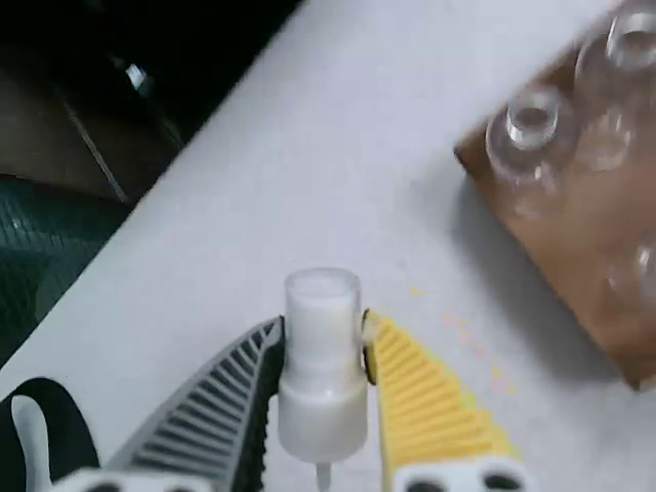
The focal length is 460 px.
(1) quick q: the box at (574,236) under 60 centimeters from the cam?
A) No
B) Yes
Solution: B)
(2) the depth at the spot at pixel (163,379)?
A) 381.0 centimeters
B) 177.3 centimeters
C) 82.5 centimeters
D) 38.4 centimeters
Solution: D)
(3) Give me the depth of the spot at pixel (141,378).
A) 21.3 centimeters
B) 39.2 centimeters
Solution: B)
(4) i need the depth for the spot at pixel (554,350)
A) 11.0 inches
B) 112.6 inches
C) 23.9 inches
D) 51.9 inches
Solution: A)
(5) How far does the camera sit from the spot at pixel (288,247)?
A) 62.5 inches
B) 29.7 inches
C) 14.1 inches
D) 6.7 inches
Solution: C)
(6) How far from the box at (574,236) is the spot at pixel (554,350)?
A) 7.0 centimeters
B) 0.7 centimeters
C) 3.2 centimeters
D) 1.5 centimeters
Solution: A)
